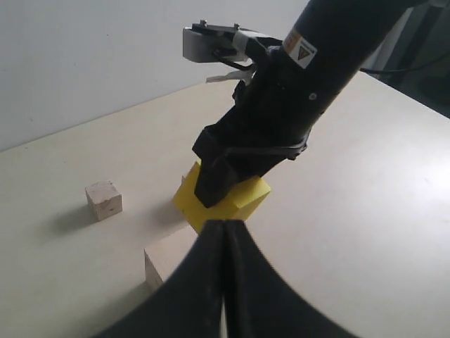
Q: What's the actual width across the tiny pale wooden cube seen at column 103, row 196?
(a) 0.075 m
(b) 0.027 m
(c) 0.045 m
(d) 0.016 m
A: (c) 0.045 m
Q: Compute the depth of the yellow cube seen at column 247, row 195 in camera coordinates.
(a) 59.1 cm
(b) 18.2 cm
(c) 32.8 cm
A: (c) 32.8 cm
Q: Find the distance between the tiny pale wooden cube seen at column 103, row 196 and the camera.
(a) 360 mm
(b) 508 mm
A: (b) 508 mm
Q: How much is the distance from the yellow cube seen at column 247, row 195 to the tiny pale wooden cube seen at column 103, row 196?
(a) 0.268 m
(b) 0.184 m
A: (a) 0.268 m
